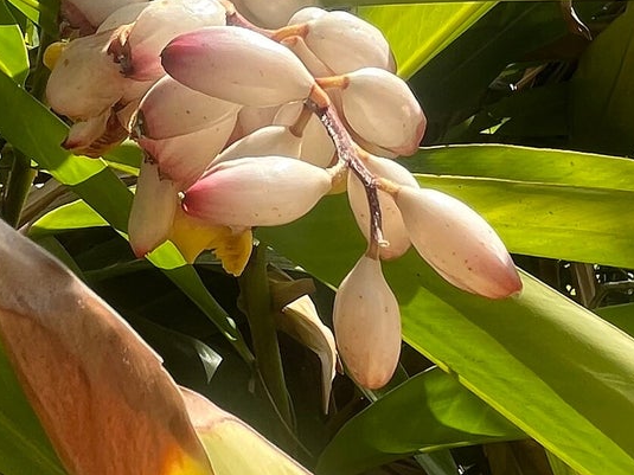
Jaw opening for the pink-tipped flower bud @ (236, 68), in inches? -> about 0.6 inches
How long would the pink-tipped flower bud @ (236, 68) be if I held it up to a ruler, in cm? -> about 3.3 centimeters
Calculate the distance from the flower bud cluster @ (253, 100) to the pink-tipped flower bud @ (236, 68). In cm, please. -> about 0.8 centimeters
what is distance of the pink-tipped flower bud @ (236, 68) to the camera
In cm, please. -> about 29.9 centimeters
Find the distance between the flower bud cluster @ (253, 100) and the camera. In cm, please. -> about 30.1 centimeters
